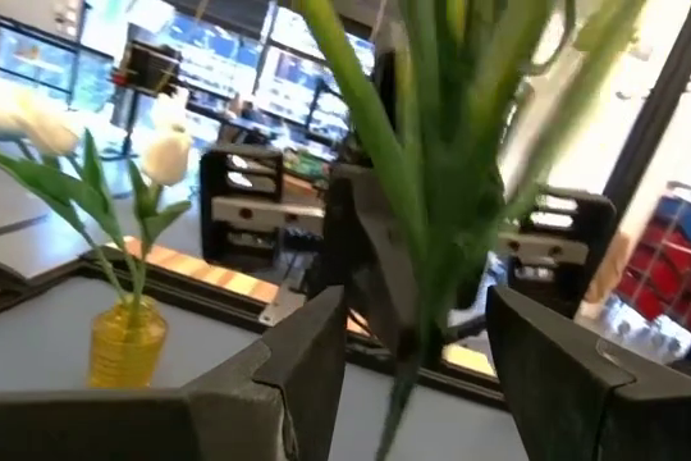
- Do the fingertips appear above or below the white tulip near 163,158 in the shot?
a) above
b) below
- b) below
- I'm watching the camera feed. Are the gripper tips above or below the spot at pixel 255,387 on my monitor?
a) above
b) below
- a) above
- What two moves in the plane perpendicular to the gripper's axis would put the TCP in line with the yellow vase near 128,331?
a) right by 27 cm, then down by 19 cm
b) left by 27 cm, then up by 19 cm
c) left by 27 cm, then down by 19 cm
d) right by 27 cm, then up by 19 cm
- c) left by 27 cm, then down by 19 cm
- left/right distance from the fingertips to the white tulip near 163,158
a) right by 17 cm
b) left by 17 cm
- b) left by 17 cm
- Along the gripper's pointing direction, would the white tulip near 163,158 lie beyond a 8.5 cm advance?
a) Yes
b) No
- a) Yes
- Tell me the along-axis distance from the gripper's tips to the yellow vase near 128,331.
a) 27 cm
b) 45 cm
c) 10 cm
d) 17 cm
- a) 27 cm
